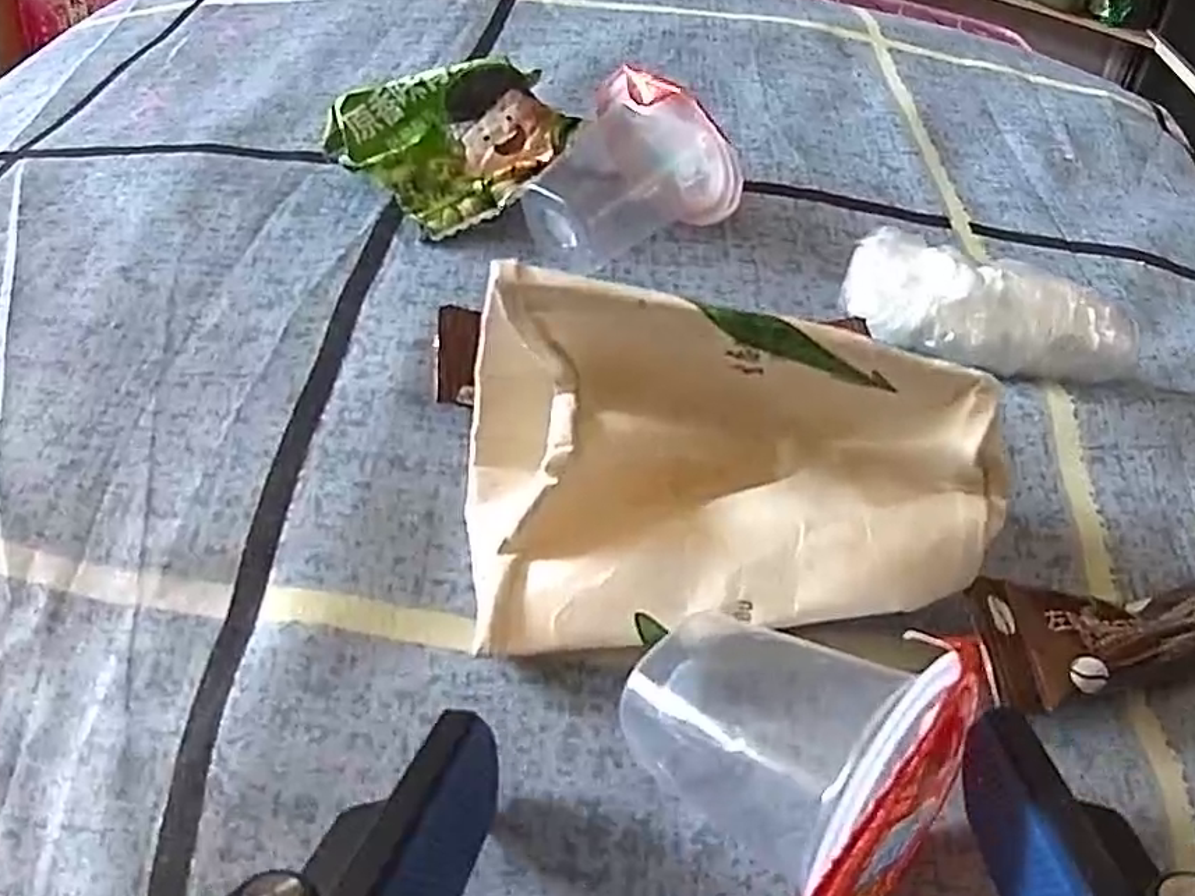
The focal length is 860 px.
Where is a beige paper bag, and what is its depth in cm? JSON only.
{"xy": [725, 477], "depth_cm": 14.7}
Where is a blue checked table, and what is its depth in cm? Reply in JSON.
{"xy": [42, 407], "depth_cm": 14.7}
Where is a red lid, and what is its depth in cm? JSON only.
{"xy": [898, 813], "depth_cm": 9.9}
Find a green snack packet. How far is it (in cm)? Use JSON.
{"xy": [446, 142], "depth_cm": 20.6}
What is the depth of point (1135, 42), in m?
1.093
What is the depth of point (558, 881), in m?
0.114
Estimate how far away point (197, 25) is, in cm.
28.9
